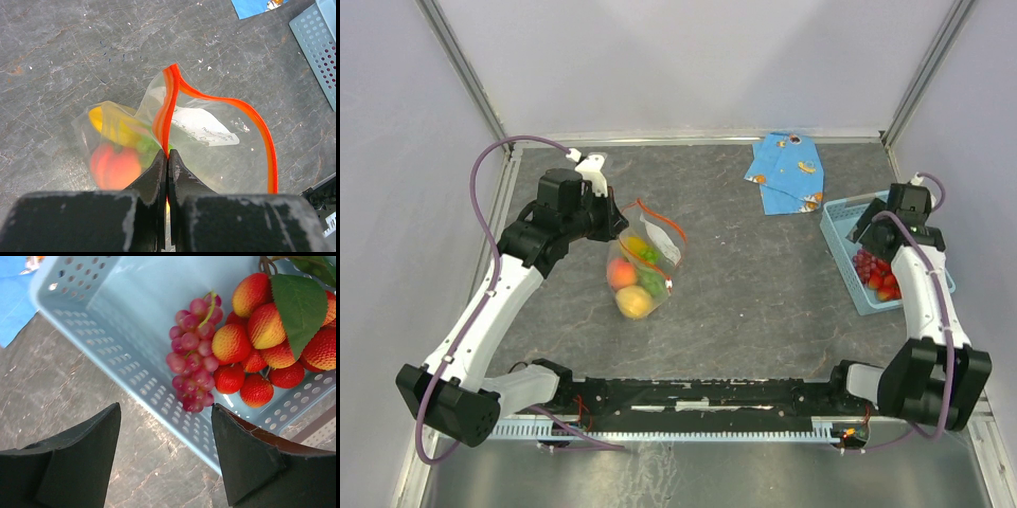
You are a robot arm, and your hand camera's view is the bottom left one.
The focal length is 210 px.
1. left or right of the jaws: the green leaf at (299, 303)
1: right 2: left
1
2. Could you tell me how far to the left or right the light-blue basket at (105, 324) is from the fingers?
1: right: 8.0 centimetres 2: left: 8.0 centimetres
2
3. How much reach is still needed along the approach axis to get level with the light-blue basket at (105, 324)?
1: 51.4 centimetres 2: 14.7 centimetres 3: 27.5 centimetres 4: 95.9 centimetres
2
4. In gripper-forward terms, how far away is the green leaf at (299, 303) from the tips?
1: 4.6 centimetres 2: 2.1 centimetres 3: 3.1 centimetres 4: 6.9 centimetres
4
